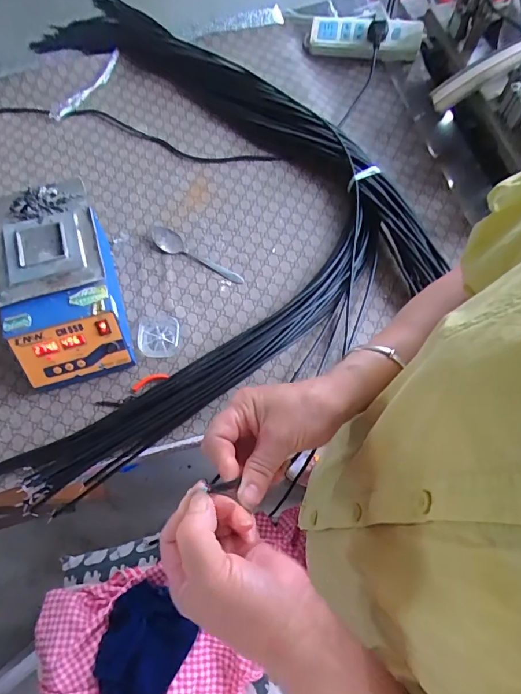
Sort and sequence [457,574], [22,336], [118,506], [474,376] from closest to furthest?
[457,574] → [474,376] → [22,336] → [118,506]

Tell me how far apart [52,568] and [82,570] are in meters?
0.58

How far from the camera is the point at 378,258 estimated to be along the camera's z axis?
24.67 inches

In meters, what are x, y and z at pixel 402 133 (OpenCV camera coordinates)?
(0.211, -0.318, 0.660)

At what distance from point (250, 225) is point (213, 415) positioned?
0.29 m

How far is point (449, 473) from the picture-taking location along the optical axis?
22.0 cm

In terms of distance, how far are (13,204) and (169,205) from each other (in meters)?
0.21

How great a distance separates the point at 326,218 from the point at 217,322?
0.760 ft

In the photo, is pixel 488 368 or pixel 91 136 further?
pixel 91 136

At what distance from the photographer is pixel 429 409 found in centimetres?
23.9

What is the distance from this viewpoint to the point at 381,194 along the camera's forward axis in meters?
0.62

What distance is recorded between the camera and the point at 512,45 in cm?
55.5

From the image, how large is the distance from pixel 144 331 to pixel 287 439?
35.7 cm

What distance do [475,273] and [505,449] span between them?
0.17m

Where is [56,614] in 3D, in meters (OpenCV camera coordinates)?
(-0.265, 0.349, 0.512)

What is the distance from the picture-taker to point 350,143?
0.64 metres

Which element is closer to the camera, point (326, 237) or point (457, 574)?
point (457, 574)

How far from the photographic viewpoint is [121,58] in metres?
0.64

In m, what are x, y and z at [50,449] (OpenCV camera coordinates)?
(-0.273, 0.133, 0.523)

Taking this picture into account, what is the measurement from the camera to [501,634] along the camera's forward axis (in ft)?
0.55

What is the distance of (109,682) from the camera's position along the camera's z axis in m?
0.45

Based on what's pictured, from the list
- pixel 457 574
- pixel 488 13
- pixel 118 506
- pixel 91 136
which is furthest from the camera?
pixel 118 506

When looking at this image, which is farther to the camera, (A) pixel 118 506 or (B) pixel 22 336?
(A) pixel 118 506
